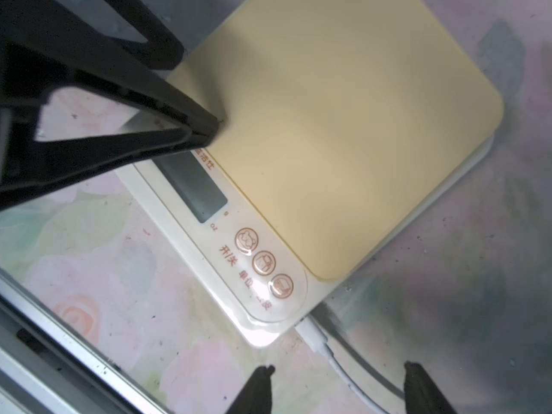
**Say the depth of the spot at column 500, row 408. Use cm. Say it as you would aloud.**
fifteen centimetres

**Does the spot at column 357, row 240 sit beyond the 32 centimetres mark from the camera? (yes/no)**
no

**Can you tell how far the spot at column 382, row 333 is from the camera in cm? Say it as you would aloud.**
sixteen centimetres

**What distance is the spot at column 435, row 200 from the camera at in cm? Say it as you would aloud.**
sixteen centimetres

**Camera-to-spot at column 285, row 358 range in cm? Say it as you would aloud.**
eighteen centimetres

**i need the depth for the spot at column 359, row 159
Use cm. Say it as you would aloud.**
fourteen centimetres

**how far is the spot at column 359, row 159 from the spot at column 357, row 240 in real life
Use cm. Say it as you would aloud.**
four centimetres

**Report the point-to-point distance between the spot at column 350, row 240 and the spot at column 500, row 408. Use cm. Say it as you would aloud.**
fourteen centimetres

